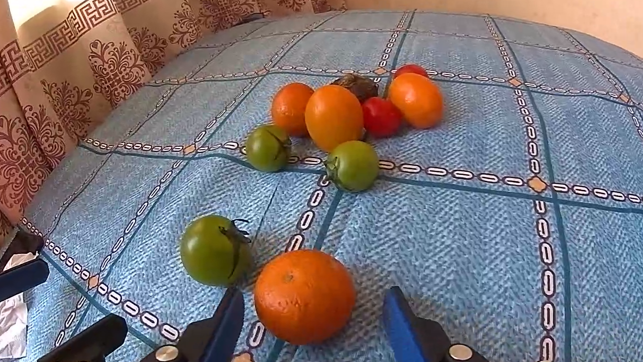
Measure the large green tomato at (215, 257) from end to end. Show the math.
Physical size ≈ 3.5 cm
Opposite edges: (211, 214), (219, 287)
Apparent size = √((219 - 211)² + (287 - 214)²) = 73 px
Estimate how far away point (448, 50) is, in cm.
26.1
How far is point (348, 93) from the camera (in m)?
0.173
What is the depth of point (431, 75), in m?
0.236
